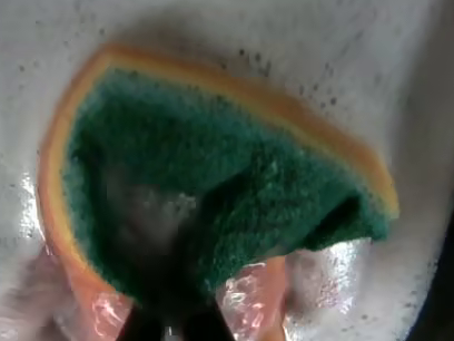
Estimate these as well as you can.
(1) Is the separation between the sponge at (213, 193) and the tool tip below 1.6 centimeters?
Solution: No.
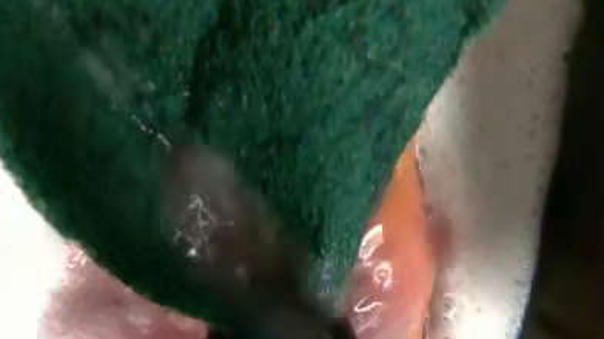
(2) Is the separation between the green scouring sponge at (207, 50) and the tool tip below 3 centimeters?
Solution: No.
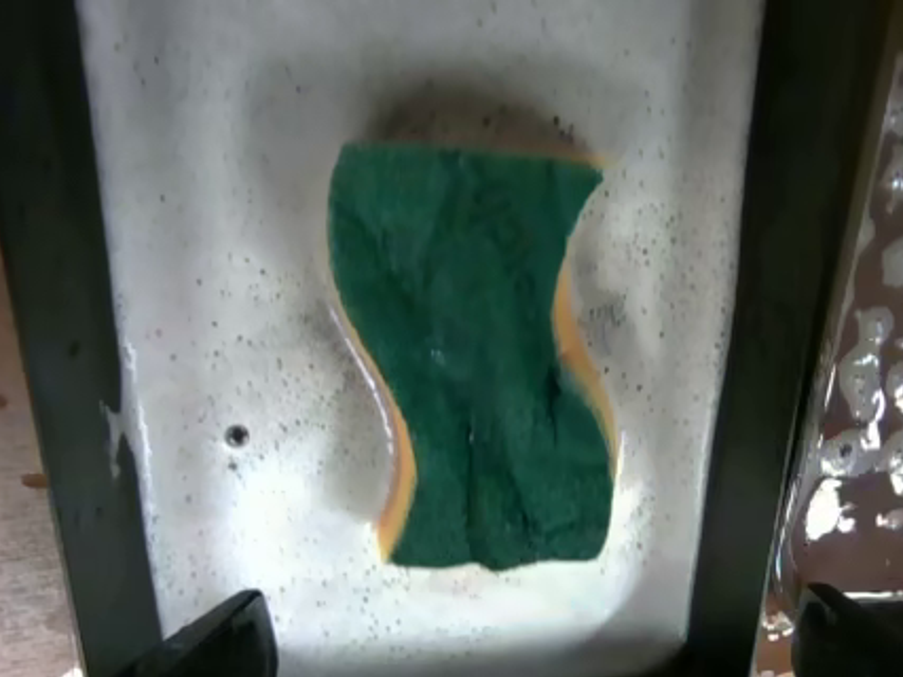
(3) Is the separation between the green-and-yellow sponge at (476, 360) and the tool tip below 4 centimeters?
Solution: No.
